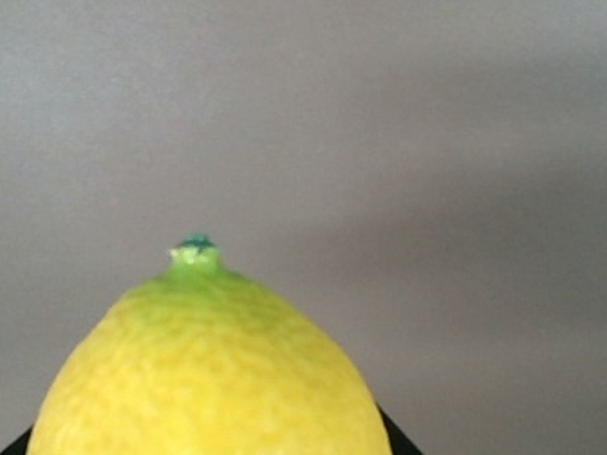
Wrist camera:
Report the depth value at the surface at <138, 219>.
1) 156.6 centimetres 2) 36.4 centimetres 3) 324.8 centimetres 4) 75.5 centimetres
2
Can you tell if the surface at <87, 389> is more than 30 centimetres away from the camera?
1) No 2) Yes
1
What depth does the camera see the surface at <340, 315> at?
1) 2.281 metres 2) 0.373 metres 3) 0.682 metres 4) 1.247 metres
2
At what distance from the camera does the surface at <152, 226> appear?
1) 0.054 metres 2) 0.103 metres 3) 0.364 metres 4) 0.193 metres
3
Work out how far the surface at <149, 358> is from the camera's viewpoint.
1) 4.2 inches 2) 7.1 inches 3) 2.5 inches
1
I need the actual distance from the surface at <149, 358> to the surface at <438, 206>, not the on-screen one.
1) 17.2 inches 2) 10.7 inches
2
